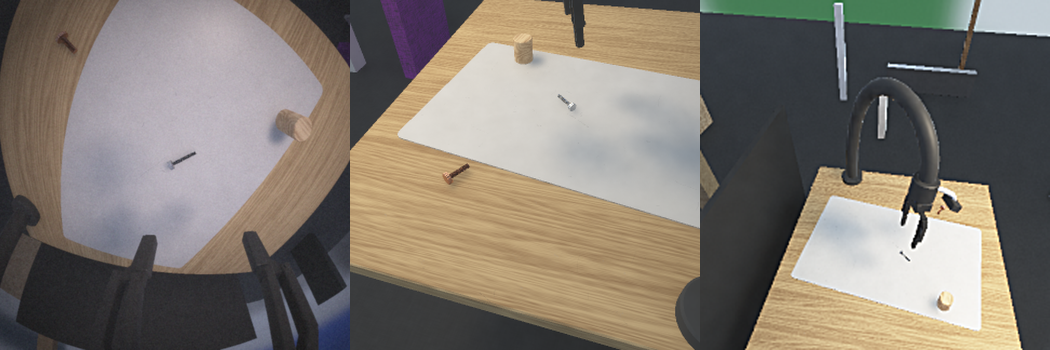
Prompt: If I'm looking through this camera, how far away is the bolt located at x=179, y=160? Answer in a sentence.
Response: The bolt located at x=179, y=160 sits about 24.3 centimetres away.

Prompt: If I'm looking through this camera, how far away is the cylinder located at x=294, y=124? Answer in a sentence.
Response: The cylinder located at x=294, y=124 sits about 17.5 centimetres away.

Prompt: If I'm looking through this camera, how far away is pixel x=209, y=118? Answer in a sentence.
Response: Pixel x=209, y=118 sits about 21.9 centimetres away.

Prompt: If I'm looking through this camera, how far away is pixel x=174, y=44? Answer in a sentence.
Response: Pixel x=174, y=44 sits about 16.3 centimetres away.

Prompt: If I'm looking through this camera, how far away is pixel x=134, y=172? Answer in a sentence.
Response: Pixel x=134, y=172 sits about 26.2 centimetres away.

